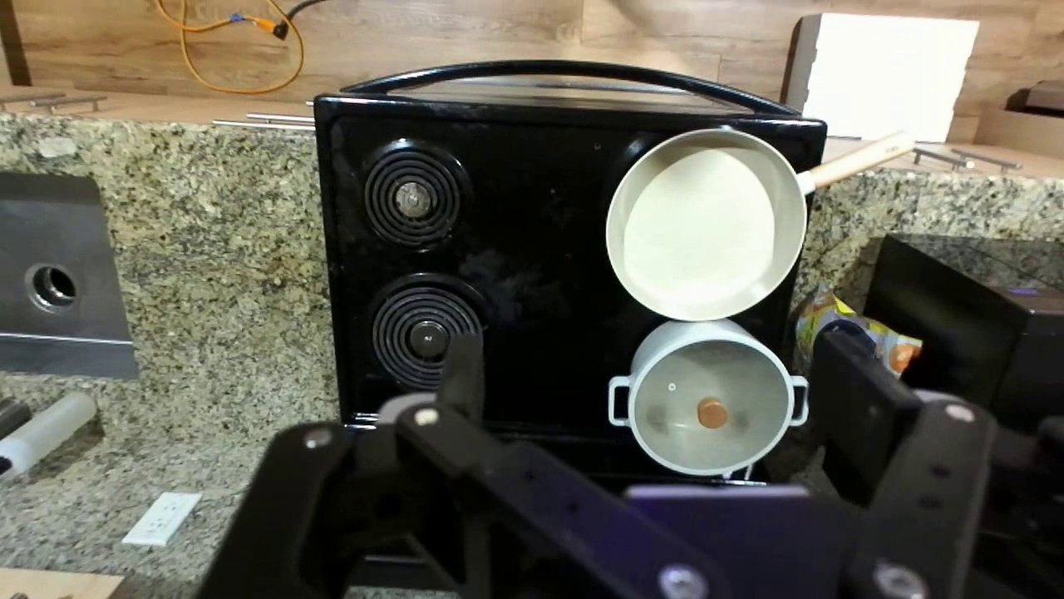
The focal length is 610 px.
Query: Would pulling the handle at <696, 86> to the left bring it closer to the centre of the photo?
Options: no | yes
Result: yes
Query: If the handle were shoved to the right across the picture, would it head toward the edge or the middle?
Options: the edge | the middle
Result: the edge
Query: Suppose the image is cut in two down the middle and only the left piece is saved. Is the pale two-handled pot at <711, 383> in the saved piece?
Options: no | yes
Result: no
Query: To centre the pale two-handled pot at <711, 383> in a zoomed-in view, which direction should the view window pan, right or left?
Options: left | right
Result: right
